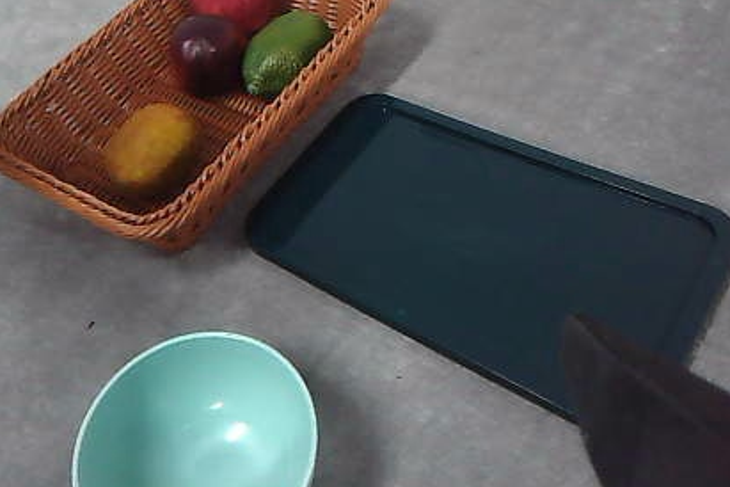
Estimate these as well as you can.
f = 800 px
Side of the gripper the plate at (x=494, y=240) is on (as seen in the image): right
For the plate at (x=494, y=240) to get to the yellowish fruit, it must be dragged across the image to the left.
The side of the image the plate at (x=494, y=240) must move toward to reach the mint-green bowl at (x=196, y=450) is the left.
